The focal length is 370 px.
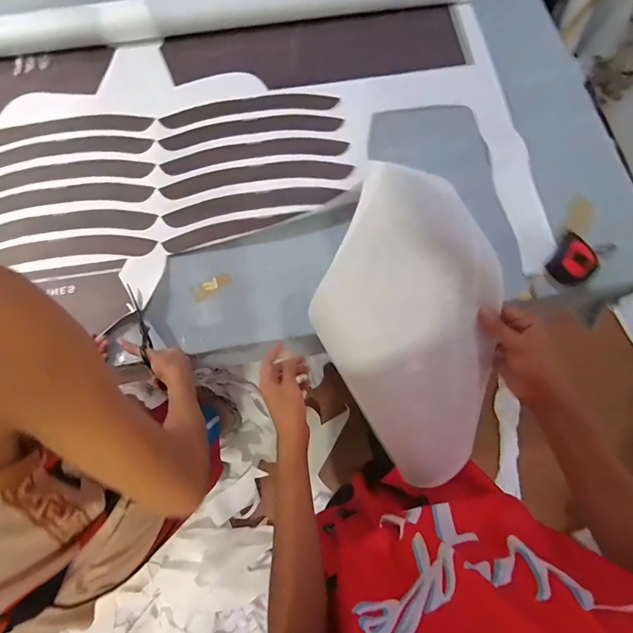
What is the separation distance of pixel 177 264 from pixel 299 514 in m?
0.588

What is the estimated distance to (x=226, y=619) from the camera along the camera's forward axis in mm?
1184

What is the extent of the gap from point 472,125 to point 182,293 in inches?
29.36

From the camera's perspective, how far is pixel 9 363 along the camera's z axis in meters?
0.247

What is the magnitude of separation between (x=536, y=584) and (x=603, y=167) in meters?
1.256

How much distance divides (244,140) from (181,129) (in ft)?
0.535

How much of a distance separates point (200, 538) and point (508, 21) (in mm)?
1883

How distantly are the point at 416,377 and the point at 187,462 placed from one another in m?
0.280

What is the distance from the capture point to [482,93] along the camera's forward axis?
2.852 ft

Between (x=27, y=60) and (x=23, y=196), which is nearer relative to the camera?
(x=23, y=196)

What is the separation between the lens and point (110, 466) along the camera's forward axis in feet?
1.021

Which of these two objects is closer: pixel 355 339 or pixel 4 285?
pixel 4 285

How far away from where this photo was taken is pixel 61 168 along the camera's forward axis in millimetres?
905

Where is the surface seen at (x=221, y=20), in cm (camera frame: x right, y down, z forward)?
(-26.3, -81.6, 101.7)

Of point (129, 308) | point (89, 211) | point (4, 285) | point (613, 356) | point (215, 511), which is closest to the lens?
point (4, 285)

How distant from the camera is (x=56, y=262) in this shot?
78.7 cm

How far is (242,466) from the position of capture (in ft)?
4.281

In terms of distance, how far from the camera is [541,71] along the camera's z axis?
3.499ft

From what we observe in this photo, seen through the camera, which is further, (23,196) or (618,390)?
(618,390)

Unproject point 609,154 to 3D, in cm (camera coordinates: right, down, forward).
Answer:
(83.7, -46.2, 105.9)

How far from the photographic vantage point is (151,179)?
2.892 ft

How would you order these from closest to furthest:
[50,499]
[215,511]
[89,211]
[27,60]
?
[50,499] → [89,211] → [27,60] → [215,511]

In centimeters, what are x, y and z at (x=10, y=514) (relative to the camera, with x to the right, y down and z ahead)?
(-23.7, 15.4, 28.2)
